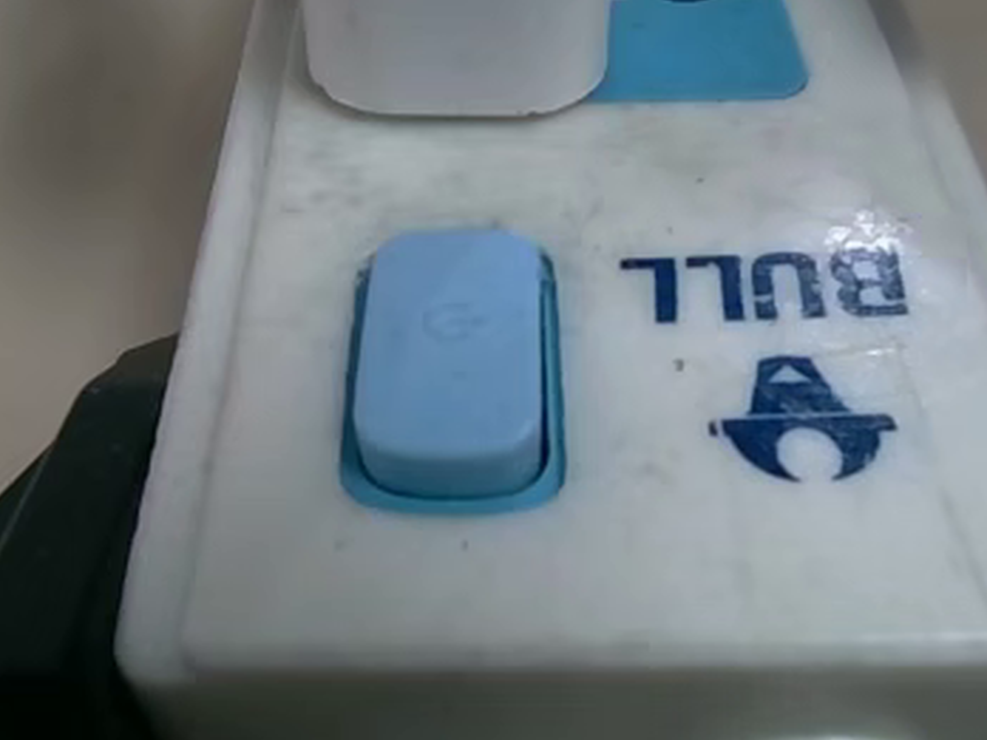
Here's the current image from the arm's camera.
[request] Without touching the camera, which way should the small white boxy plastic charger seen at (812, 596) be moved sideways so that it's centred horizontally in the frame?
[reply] left
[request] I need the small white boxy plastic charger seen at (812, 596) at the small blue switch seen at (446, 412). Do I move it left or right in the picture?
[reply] left
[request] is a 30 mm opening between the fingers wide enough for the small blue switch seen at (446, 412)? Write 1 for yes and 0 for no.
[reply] 1
